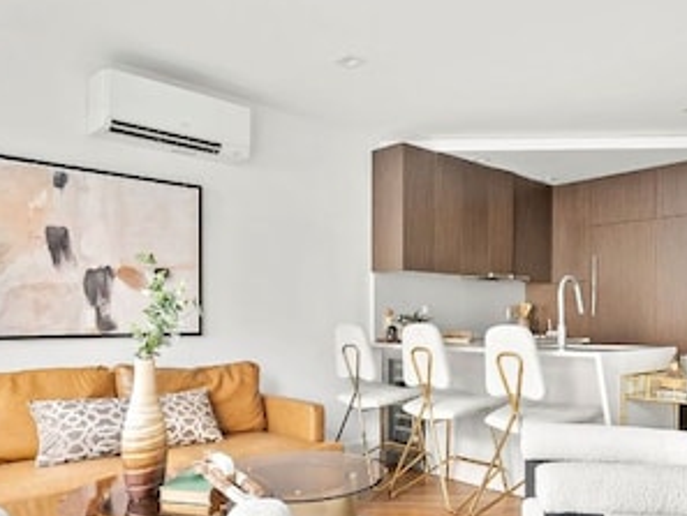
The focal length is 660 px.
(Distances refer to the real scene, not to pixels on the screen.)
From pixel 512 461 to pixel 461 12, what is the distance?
241 cm

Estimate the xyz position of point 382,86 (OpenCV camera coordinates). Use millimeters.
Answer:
(221, -945, 3782)

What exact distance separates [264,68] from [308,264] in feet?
4.28

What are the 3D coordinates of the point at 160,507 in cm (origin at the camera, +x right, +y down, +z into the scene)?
(-51, 69, 176)

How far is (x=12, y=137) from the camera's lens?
10.2 feet

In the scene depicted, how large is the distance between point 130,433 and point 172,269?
5.86 ft

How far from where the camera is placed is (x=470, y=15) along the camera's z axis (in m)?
2.92

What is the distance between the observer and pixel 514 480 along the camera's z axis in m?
3.68

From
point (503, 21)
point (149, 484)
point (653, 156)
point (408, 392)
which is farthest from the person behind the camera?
point (653, 156)

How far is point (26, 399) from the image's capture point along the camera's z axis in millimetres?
2820

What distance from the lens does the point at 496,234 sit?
5.37 m

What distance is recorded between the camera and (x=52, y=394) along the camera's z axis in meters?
2.90

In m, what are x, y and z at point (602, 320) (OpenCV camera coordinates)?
(2.24, 0.56, 5.64)

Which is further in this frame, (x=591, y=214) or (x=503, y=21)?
(x=591, y=214)

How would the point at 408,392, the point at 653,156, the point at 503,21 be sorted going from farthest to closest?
the point at 653,156 → the point at 408,392 → the point at 503,21

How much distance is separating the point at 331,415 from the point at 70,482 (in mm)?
2268

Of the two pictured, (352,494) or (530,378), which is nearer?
(352,494)

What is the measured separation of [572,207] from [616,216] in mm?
421

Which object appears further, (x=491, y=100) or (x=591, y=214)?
(x=591, y=214)

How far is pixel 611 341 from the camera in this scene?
18.2 ft

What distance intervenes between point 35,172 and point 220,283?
1.15 m

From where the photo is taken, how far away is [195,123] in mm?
3578

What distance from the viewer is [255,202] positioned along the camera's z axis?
4056mm
